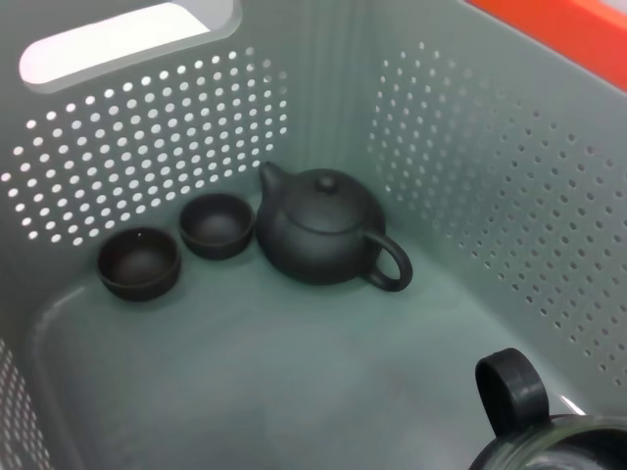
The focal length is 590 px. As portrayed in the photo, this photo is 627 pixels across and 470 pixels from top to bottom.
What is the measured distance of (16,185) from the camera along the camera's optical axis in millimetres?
304

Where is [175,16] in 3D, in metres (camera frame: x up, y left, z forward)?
(0.212, 0.136, 0.568)

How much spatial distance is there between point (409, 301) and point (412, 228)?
2.12 inches

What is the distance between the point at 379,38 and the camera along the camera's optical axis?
13.86 inches

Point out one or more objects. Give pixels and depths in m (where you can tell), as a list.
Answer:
- dark teapot (319, 227): 0.360 m
- glass teacup (548, 437)

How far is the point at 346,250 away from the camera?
36.1 cm

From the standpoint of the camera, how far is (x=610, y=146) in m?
0.268

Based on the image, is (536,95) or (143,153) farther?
(143,153)

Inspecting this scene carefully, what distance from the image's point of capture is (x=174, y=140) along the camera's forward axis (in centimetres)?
35.4

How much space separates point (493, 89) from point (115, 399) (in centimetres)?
25.9

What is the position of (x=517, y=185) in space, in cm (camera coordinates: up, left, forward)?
(2.9, -10.6, 31.9)

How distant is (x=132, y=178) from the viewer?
1.155ft

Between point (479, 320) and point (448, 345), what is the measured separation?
0.029 metres

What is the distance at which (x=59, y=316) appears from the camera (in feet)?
1.171

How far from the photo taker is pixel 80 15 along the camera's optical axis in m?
0.273

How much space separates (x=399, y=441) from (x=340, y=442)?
0.103 feet
